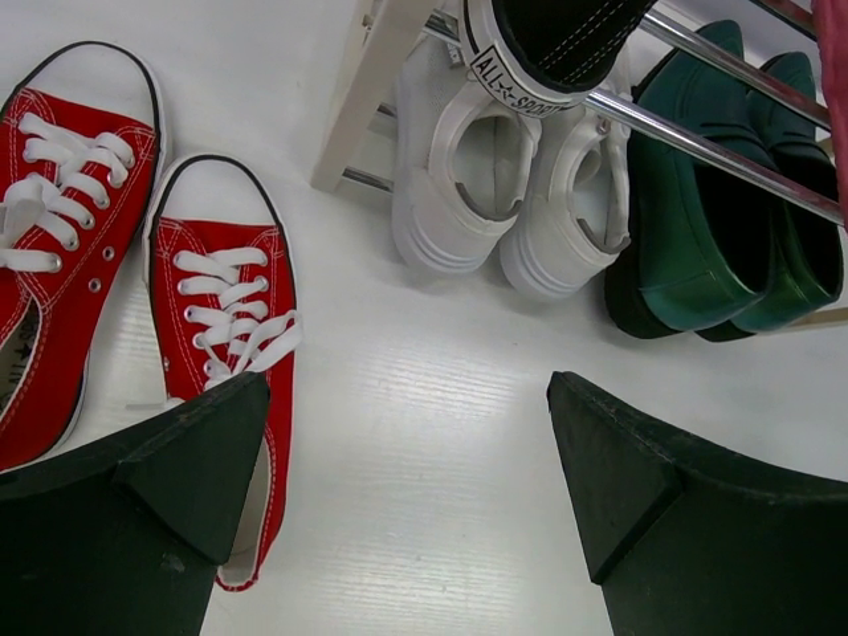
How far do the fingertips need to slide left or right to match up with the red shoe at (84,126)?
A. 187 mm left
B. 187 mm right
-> A. 187 mm left
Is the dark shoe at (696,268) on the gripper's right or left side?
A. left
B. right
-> B. right
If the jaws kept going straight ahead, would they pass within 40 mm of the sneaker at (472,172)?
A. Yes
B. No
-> B. No
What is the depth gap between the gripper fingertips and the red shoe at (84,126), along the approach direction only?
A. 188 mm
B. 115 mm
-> A. 188 mm
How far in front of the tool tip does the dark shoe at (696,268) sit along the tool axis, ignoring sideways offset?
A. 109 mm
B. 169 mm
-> B. 169 mm
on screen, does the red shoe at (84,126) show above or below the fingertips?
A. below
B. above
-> B. above
